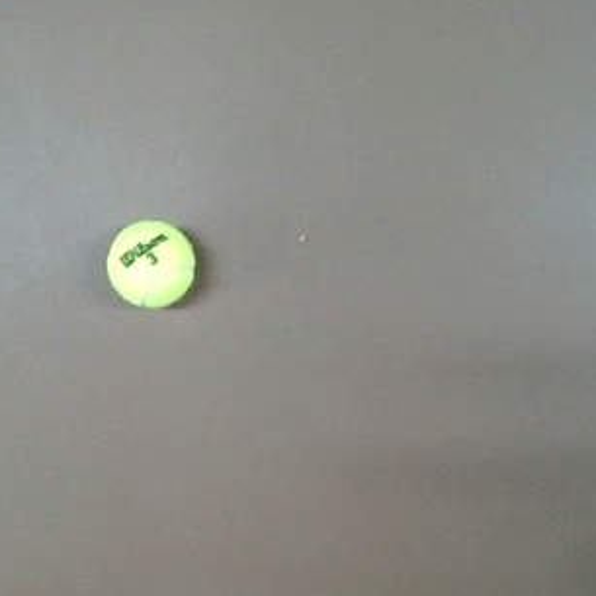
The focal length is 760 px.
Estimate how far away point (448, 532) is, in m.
0.657
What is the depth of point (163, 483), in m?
0.664
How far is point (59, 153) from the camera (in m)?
0.626
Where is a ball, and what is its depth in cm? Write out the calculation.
Pixel: (151, 262)
Edges: (108, 264), (194, 264)
Size in pixels = 194 - 108 = 86 px
Real size ~ 6.6 cm
Depth = focal length * real size / size in pixels = 760 * 6.6 / 86 = 58.3 cm
